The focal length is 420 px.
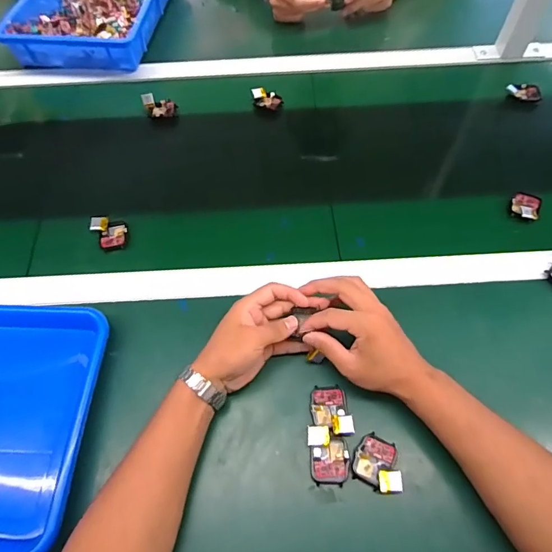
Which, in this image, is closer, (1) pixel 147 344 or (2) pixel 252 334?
(2) pixel 252 334

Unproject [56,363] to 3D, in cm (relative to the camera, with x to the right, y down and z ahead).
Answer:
(-25.2, 10.1, 48.5)

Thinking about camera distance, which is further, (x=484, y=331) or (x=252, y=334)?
(x=484, y=331)

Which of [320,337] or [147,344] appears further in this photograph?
[147,344]

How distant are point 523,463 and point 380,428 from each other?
13.1cm

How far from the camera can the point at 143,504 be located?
36.2 centimetres

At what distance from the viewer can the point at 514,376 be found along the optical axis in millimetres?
485

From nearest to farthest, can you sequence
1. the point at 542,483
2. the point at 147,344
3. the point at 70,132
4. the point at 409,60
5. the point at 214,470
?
the point at 542,483 → the point at 214,470 → the point at 147,344 → the point at 70,132 → the point at 409,60

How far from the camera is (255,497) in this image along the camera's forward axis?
417 mm

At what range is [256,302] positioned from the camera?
1.463 ft

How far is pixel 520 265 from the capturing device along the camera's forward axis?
21.36 inches

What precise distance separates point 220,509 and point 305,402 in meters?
0.133

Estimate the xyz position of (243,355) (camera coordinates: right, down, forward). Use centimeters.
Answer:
(-3.2, 7.7, 40.7)

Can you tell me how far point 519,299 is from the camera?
509 millimetres

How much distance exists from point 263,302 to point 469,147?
70.4cm

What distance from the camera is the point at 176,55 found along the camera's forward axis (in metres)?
0.769

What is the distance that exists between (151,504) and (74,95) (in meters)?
0.699

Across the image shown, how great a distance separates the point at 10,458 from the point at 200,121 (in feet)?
1.766

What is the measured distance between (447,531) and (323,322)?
0.224m

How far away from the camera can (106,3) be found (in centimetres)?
76.2

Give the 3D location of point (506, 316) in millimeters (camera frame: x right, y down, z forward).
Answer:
(277, 48, 507)

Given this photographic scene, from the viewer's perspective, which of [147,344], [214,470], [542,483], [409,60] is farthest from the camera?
[409,60]

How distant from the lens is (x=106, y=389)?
1.532 ft
